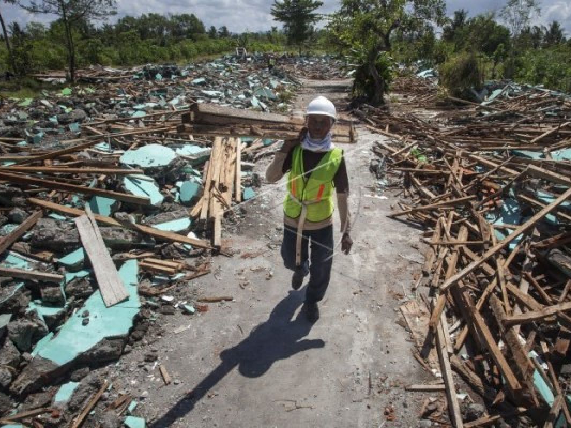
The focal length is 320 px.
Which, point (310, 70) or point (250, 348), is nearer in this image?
point (250, 348)

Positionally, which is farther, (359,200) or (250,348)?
(359,200)

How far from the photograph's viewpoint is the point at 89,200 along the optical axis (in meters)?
5.27

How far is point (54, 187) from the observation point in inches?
200

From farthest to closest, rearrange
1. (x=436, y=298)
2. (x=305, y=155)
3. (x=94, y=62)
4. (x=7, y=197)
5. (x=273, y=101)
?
(x=94, y=62) → (x=273, y=101) → (x=7, y=197) → (x=436, y=298) → (x=305, y=155)

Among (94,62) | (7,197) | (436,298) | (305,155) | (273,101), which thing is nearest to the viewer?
(305,155)

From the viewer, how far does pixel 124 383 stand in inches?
120

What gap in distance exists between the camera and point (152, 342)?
3494 mm

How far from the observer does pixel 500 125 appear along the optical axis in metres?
9.31

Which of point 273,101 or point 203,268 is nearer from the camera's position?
point 203,268

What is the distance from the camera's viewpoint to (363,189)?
7.10 metres

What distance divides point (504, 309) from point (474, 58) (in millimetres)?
14618

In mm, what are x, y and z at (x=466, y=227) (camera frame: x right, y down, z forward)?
(2896, 218, 5062)

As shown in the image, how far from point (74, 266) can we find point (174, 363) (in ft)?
6.15

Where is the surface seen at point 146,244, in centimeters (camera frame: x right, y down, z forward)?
(-199, 44, 473)

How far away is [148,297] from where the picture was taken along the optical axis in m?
4.03

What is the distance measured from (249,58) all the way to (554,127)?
27.7 m

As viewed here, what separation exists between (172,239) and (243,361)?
7.48 ft

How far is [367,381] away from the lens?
3.06m

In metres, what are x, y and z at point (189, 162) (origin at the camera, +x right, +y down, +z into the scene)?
(-2.08, -1.11, 7.12)

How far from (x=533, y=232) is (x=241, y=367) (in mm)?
4283

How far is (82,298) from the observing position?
384 centimetres

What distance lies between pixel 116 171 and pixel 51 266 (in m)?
2.00
